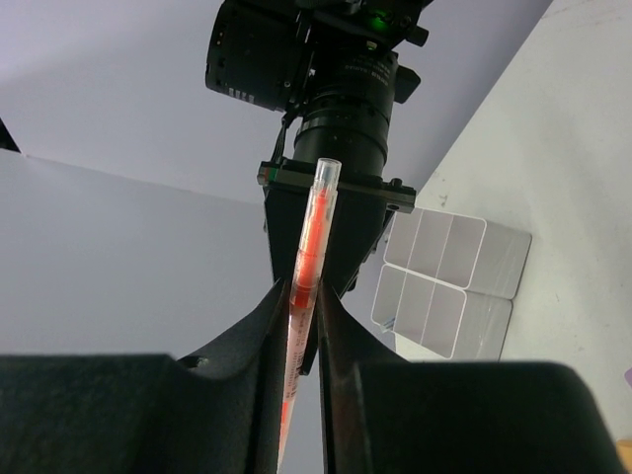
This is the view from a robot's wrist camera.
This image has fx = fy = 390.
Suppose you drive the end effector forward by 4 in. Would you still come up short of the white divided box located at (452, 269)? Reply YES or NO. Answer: YES
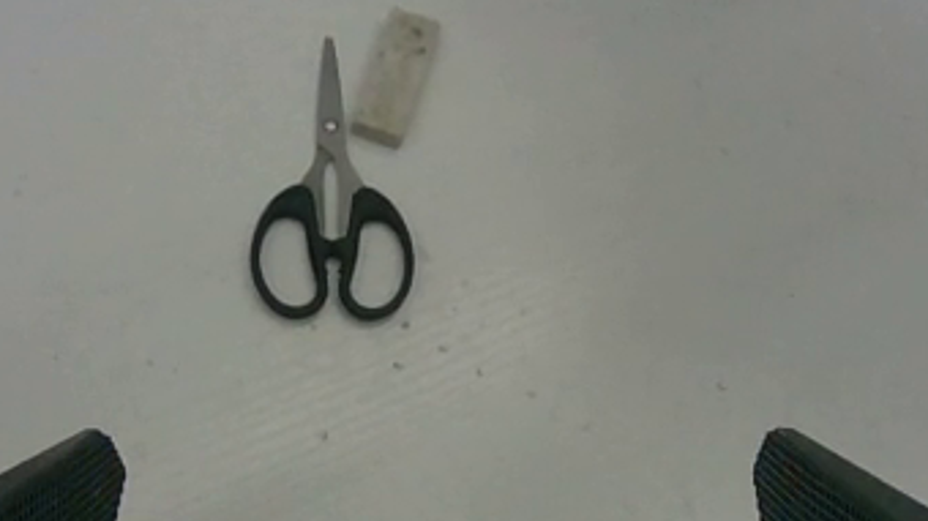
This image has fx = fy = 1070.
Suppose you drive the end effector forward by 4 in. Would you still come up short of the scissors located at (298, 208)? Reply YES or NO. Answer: YES
